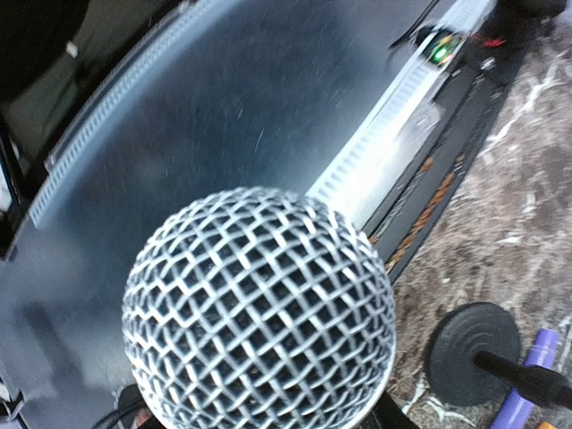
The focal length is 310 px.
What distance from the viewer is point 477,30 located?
1.027 ft

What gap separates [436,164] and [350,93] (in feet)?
0.42

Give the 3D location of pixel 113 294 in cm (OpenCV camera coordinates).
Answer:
(-21.1, 10.1, 34.5)

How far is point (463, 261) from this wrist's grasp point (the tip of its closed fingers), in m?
0.26

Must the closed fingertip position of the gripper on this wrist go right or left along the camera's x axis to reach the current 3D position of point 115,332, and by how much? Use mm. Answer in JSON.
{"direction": "left", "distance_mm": 206}

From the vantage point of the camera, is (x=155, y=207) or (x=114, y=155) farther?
(x=114, y=155)

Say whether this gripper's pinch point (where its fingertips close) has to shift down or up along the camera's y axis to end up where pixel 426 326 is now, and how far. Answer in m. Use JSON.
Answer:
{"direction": "down", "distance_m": 0.058}

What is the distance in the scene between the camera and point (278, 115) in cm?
34.6

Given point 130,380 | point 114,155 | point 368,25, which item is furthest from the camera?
point 114,155

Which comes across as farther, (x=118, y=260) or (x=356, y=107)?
(x=118, y=260)

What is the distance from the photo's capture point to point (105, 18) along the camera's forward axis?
582 mm

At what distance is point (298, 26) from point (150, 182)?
294 mm

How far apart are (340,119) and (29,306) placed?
21.70 inches

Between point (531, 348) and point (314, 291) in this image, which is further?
point (531, 348)

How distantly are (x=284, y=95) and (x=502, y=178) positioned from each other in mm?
273

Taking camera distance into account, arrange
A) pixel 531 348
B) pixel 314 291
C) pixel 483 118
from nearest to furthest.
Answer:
pixel 314 291, pixel 531 348, pixel 483 118

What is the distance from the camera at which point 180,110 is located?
38.2cm

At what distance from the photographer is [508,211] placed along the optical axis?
26.7 cm

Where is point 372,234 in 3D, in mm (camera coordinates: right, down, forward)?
(95, 19, 298)

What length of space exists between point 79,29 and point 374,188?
31.68 inches

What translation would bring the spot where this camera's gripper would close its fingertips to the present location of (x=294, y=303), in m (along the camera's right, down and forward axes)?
(0.003, -0.035, -0.035)

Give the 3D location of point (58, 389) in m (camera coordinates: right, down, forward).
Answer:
(-0.338, 0.268, 0.336)

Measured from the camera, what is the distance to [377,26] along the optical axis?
13.72 inches

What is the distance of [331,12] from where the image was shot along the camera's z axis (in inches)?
14.55

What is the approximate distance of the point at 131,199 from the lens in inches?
14.50

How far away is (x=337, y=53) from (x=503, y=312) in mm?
357

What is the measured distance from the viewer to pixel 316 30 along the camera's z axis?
36.6cm
